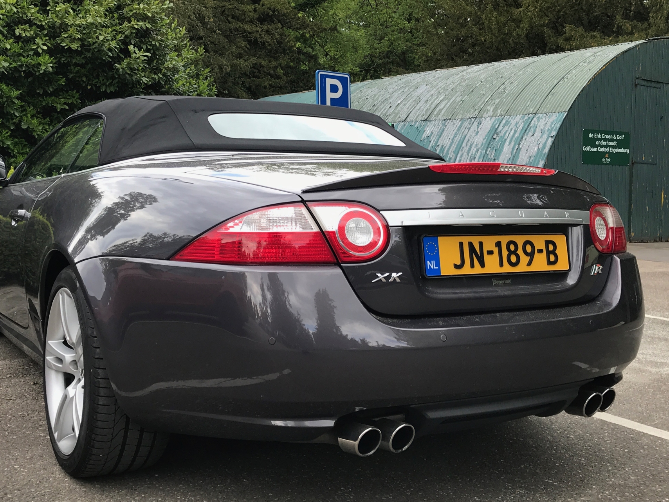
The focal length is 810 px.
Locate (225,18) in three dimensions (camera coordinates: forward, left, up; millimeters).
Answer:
(31477, 4266, 9121)

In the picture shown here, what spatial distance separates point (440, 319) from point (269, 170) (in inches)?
28.7

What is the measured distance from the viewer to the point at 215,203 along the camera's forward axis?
247cm

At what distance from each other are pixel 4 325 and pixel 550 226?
110 inches

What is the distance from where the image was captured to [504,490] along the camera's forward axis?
2.82m

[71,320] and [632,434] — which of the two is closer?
[71,320]

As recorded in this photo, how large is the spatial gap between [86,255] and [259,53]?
3074 cm

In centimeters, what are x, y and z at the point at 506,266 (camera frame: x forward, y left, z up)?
(254, -53, -5)

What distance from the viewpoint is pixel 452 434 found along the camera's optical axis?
341 cm

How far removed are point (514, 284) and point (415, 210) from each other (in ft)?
1.41

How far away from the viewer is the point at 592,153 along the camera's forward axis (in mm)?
15281

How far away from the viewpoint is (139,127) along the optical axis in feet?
11.6

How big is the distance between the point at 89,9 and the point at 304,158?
28.3 ft

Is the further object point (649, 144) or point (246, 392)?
point (649, 144)

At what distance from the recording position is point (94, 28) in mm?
10352

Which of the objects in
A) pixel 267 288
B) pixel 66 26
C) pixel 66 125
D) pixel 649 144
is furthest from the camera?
pixel 649 144

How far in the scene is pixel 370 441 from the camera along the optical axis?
230 cm

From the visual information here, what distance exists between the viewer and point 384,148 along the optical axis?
399 cm

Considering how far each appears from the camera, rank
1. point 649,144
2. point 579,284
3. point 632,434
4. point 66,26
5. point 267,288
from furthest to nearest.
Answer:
1. point 649,144
2. point 66,26
3. point 632,434
4. point 579,284
5. point 267,288

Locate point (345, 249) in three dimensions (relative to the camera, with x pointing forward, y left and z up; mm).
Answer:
(2305, -31, 5)

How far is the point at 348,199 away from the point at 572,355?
86 cm

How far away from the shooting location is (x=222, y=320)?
2.30 meters
